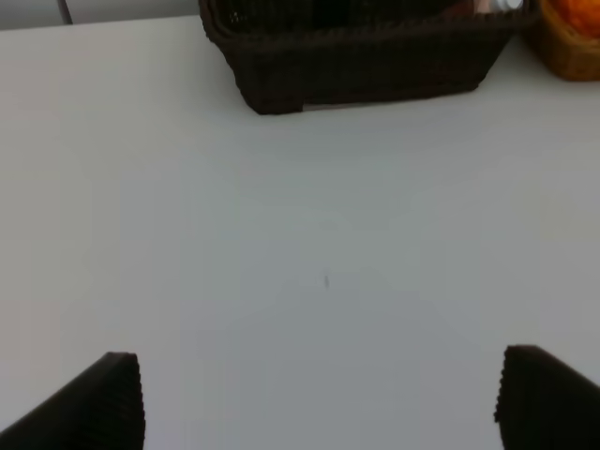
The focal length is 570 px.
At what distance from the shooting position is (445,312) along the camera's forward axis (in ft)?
1.438

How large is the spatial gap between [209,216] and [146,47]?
0.264 metres

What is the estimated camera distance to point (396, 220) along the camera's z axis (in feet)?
1.626

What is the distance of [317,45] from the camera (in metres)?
0.488

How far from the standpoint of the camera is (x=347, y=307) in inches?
17.28

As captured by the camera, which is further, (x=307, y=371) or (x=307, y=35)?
(x=307, y=35)

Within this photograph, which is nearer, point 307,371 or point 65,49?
point 307,371

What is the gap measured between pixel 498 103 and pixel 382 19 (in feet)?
0.557

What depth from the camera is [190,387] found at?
0.396 meters

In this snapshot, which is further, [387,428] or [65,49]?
[65,49]

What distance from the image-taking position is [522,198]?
51.5 cm

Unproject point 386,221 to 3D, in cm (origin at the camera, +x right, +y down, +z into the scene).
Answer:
(7.7, 0.1, 49.4)

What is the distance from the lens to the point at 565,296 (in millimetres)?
450

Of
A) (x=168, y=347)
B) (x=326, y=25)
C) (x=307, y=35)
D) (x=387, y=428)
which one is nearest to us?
(x=387, y=428)

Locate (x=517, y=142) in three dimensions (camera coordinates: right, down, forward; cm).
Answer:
(21.4, -7.7, 56.1)

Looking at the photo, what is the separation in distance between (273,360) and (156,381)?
0.082 m

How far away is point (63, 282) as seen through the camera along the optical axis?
1.471 ft

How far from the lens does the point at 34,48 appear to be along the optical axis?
64.3 centimetres

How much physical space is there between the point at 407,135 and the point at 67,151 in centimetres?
32.6

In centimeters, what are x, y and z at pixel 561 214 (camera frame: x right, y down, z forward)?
(23.0, -0.6, 50.4)

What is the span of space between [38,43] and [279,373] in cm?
48.2

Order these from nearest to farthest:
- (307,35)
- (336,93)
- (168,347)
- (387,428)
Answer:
(387,428)
(168,347)
(307,35)
(336,93)

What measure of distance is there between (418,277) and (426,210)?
0.072 m
